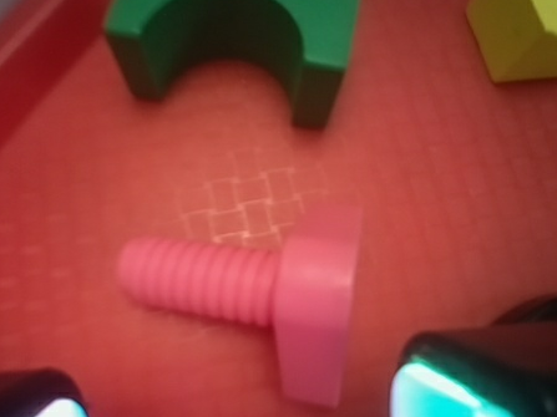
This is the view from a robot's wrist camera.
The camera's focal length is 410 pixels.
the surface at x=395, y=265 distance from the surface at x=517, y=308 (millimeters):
35
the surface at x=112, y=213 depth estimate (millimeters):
114
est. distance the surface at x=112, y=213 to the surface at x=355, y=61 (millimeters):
87
